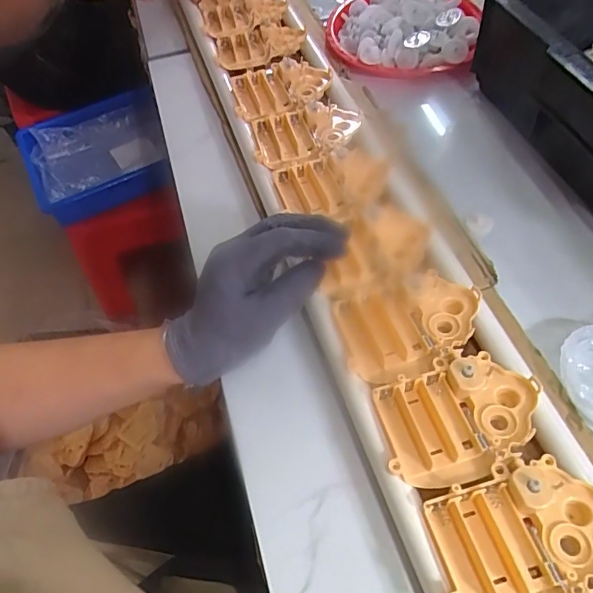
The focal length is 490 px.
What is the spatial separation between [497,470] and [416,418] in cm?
5.5

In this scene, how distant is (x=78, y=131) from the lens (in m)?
0.968

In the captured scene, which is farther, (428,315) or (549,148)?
(549,148)

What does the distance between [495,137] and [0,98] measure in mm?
1397

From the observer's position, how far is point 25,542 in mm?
201

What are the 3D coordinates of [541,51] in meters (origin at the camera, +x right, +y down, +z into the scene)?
(0.205, -0.205, 0.419)

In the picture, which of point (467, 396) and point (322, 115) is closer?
point (467, 396)

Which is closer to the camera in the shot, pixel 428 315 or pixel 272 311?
pixel 272 311

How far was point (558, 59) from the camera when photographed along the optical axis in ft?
1.312

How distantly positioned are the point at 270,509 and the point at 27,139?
89.9cm

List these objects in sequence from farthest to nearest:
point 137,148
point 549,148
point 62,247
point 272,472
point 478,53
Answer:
point 62,247, point 137,148, point 478,53, point 549,148, point 272,472

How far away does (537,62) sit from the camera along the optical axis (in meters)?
0.426

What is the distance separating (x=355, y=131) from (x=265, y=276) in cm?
21.8

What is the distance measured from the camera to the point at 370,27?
570 mm

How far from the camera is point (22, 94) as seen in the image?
105.5 cm

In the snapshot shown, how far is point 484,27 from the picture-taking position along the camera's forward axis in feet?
1.685

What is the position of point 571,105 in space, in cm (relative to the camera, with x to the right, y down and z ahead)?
(22.2, -15.3, 40.3)

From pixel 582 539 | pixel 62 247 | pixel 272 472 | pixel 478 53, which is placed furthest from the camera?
pixel 62 247

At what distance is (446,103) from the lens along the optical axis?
54.5 cm

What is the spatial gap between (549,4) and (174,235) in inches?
24.21

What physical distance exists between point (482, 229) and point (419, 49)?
0.775ft

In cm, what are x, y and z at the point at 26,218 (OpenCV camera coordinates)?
(-84.1, -24.2, 154.4)

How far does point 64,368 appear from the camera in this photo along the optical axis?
34.6 cm
